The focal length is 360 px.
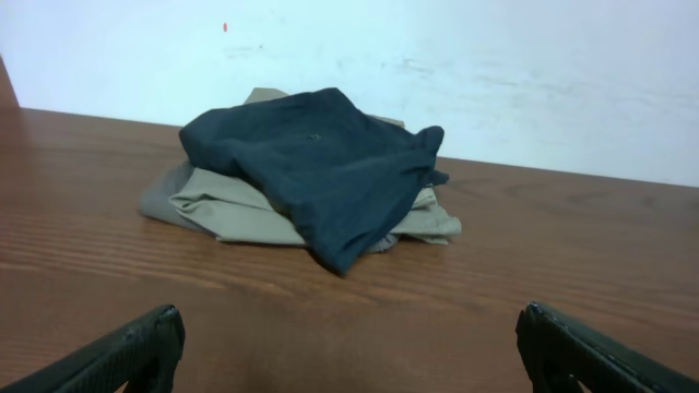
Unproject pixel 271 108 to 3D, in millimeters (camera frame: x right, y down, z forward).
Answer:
(-107, -118, 471)

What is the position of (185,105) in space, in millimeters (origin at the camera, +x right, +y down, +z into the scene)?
(-275, -152, 583)

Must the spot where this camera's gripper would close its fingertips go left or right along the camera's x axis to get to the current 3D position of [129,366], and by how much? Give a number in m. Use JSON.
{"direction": "left", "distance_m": 0.045}

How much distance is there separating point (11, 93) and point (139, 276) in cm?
51.2

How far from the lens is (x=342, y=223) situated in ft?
1.111

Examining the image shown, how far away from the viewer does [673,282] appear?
1.332 feet

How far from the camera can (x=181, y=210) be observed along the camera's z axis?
1.157ft

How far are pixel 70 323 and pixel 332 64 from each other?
17.66 inches

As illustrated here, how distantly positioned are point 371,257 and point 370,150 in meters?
0.149

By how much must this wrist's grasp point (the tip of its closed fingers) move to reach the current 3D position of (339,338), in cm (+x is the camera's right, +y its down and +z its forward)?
(-0.9, 8.2, 19.3)

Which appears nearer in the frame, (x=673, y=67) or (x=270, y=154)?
(x=270, y=154)

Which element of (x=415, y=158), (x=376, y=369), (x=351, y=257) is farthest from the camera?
(x=415, y=158)

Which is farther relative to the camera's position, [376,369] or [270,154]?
[270,154]

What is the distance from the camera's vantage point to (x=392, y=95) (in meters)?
0.568

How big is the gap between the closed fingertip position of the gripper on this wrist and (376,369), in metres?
0.201

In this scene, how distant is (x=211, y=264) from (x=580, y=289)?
0.383 metres

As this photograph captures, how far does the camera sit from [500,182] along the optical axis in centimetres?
57.2

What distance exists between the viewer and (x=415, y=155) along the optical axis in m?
0.418

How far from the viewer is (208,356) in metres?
0.263

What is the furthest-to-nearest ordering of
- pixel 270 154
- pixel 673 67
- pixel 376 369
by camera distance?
pixel 673 67
pixel 270 154
pixel 376 369

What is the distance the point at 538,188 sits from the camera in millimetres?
574

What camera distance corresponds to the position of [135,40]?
53.2 cm

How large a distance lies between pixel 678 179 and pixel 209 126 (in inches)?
31.97

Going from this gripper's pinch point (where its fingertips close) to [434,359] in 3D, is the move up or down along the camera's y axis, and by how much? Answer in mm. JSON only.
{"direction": "down", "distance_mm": 97}

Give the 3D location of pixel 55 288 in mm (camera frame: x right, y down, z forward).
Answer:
(-251, 77, 296)

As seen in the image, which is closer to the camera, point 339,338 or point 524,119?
point 339,338

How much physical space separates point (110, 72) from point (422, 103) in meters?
0.500
